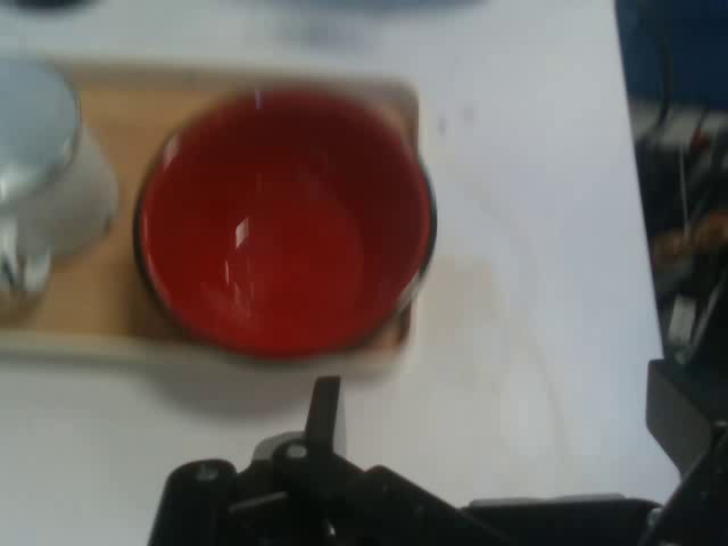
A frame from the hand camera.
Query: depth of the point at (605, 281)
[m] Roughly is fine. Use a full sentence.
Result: The point at (605, 281) sits 0.41 meters from the camera.
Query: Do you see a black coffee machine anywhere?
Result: no
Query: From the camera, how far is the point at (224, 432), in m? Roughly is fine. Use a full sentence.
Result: The point at (224, 432) lies at roughly 0.36 meters from the camera.
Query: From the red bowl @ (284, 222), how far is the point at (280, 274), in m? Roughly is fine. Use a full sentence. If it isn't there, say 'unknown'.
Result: Measured point to point, the red bowl @ (284, 222) and the point at (280, 274) are 0.03 meters apart.
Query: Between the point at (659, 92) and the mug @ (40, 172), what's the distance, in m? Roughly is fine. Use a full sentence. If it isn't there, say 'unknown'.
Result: The Euclidean distance from the point at (659, 92) to the mug @ (40, 172) measures 0.99 meters.
